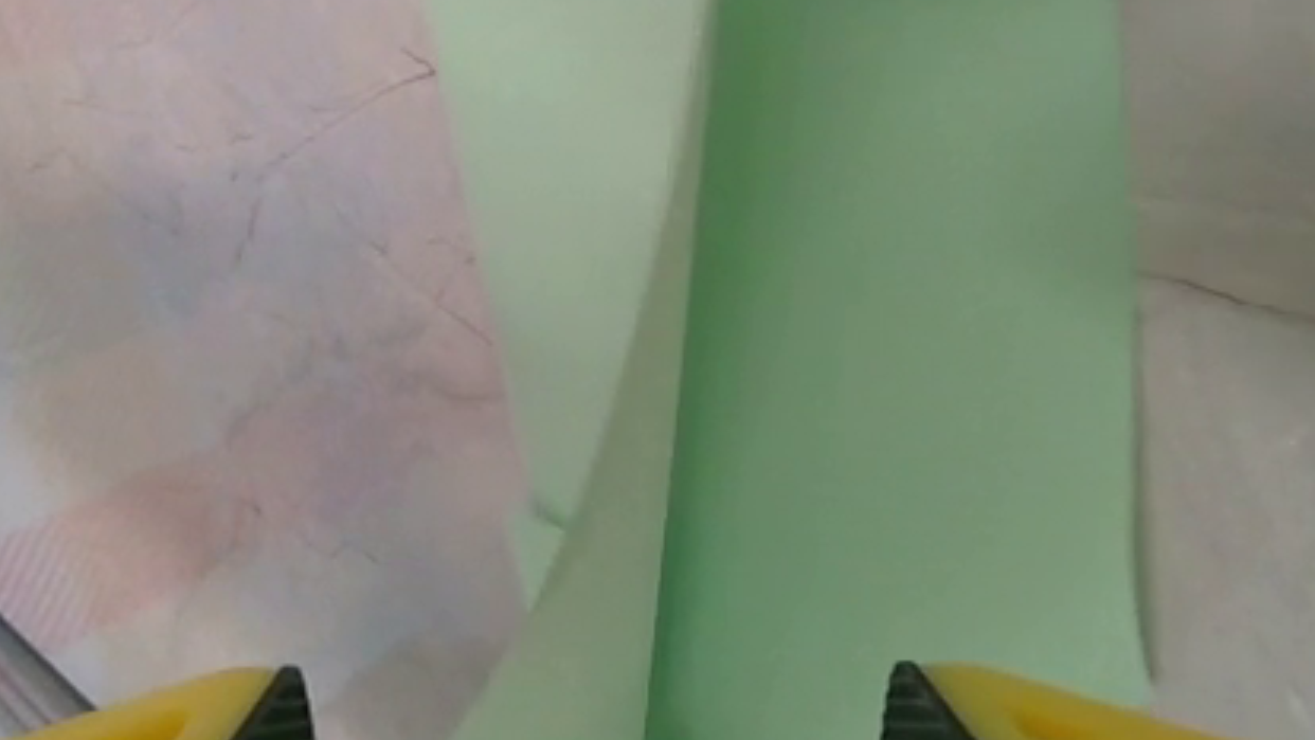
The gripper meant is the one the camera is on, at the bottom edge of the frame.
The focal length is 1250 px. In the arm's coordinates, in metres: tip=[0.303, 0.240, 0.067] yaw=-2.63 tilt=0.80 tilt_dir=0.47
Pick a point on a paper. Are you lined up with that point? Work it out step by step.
Paper: at (878, 287)
Where the gripper would land if lowered vertically: (1001, 425)
Gap right in the picture ≈ -0.016 m
Gap up in the picture ≈ 0.010 m
Picture right, in the arm's axes = (cos(yaw), sin(yaw)) = (cos(-2.63), sin(-2.63)) = (-0.872, -0.490)
Picture up, in the arm's axes = (-sin(yaw), cos(yaw)) = (0.490, -0.872)
Move = gap right × picture right + gap up × picture up = -0.016 × (-0.872, -0.490) + 0.010 × (0.490, -0.872) = (0.019, -0.001) m
Target = tip + move = (0.303, 0.240) + (0.019, -0.001) = (0.322, 0.239) m
Length of the move = √(0.019² + (-0.001)²) = 0.019 m
Lined up (within 0.02 m)? 0.019 < 0.02, so yes
